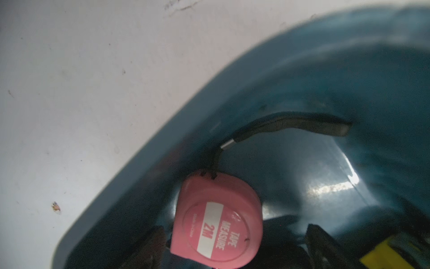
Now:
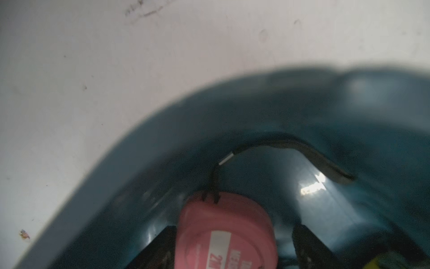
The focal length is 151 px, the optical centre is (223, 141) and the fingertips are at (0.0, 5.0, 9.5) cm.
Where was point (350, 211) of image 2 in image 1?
[364, 193]
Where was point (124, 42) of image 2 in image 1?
[161, 32]
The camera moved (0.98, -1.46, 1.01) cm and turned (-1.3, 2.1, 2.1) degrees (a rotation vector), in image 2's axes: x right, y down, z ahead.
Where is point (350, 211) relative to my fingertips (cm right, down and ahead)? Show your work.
Match in image 1: (364, 193)
Lens distortion: small
With the camera's turn undone = (364, 193) rotated by (1.3, -2.1, -2.1) degrees = (355, 183)
Parallax in y = 183 − 211 = -28 px
Pixels from centre = 183 − 141 = 42 px
Depth = (focal length × move down − pixels from centre × move ahead) / parallax = (151 × (-1.46) − 42 × 1.01) / (-28) = (-220.46 − 42.42) / (-28) = -262.88 / (-28) = 9.4 cm
Right of the camera ≈ 7.9 cm
Down from the camera ≈ 4.1 cm
Offset = (right, down, depth) − fingertips = (7.9, 4.1, 9.4) − (0.0, 5.0, 9.5) = (7.9, -0.9, -0.1) cm
Would the fingertips close on that exact spot? no
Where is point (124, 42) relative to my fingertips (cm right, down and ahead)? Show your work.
Match in image 1: (161, 32)
Lens distortion: small
With the camera's turn undone = (161, 32) rotated by (1.3, -2.1, -2.1) degrees = (149, 27)
Parallax in x = 149 − 124 = 25 px
Pixels from centre = 149 − 223 = -74 px
Depth = (focal length × move right − pixels from centre × move ahead) / parallax = (151 × 0.98 − (-74) × 1.01) / 25 = (147.98 − (-74.74)) / 25 = 222.72 / 25 = 8.9 cm
Right of the camera ≈ -5.9 cm
Down from the camera ≈ -5.5 cm
Offset = (right, down, depth) − fingertips = (-5.9, -5.5, 8.9) − (0.0, 5.0, 9.5) = (-5.9, -10.5, -0.6) cm
Would the fingertips close on that exact spot? no
